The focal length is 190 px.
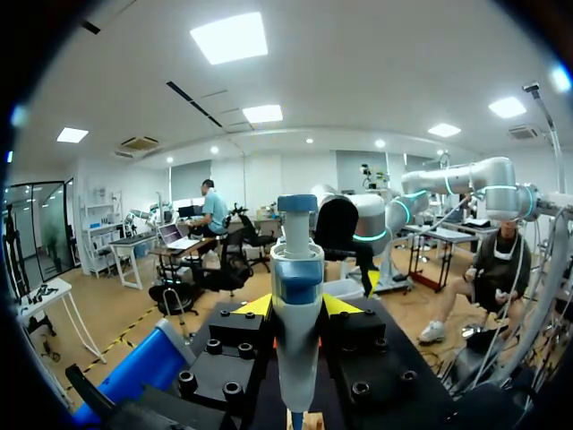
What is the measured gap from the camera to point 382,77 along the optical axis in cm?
160.4

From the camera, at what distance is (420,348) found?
1.063 meters

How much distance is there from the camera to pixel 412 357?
1.172ft

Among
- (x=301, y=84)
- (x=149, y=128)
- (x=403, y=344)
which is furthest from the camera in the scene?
(x=149, y=128)

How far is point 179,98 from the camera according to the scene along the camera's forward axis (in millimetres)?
1722

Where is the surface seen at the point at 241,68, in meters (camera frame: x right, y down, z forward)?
(-0.582, -1.661, 1.465)

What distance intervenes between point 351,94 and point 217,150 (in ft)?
11.738

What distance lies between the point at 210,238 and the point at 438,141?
542.3 cm

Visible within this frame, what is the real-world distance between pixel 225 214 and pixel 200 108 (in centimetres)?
167.6

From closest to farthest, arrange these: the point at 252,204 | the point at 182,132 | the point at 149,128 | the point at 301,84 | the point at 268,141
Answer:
the point at 301,84 < the point at 149,128 < the point at 182,132 < the point at 268,141 < the point at 252,204

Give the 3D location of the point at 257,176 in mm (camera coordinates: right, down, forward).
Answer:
(-1084, -1330, 5208)

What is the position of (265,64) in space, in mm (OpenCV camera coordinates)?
(-317, -1676, 1450)

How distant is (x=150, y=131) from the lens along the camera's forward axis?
2359 mm

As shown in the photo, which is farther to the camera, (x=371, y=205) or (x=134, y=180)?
(x=134, y=180)

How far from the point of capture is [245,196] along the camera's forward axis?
17.351 feet

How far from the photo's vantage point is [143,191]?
4.087 m

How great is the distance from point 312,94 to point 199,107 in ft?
5.452

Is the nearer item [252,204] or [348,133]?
[348,133]

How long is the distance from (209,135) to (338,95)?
8.942ft

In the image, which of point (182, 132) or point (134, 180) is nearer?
point (182, 132)

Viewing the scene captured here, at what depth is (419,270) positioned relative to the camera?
259.2cm

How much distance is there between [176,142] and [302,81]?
3.118 meters

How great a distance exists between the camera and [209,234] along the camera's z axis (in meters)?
2.359
